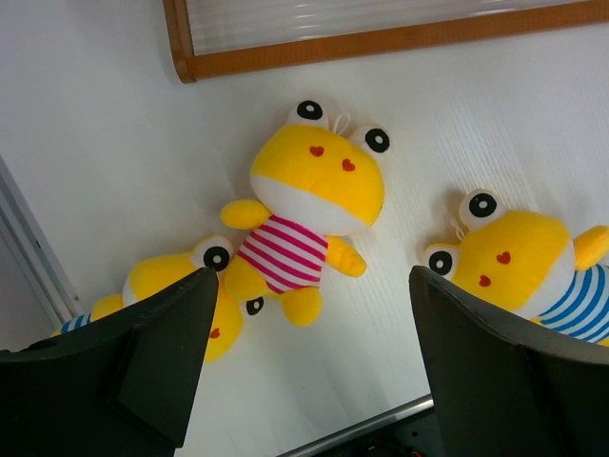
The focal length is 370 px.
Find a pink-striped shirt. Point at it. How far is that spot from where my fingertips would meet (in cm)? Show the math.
Where the fingertips would meet: at (311, 277), depth ≈ 14.9 cm
Pink-striped shirt: at (288, 252), depth ≈ 32.9 cm
Forward = object depth - fingertip depth = 32.9 - 14.9 = 18.0 cm
Right of the fingertips ≈ -1.9 cm
Down from the fingertips ≈ 0.2 cm
Distance = √(forward² + right² + down²) = √(18.0² + (-1.9)² + 0.2²) = 18.1 cm
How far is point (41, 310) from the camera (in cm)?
41.1
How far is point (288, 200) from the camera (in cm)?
31.6
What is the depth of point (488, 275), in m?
0.326
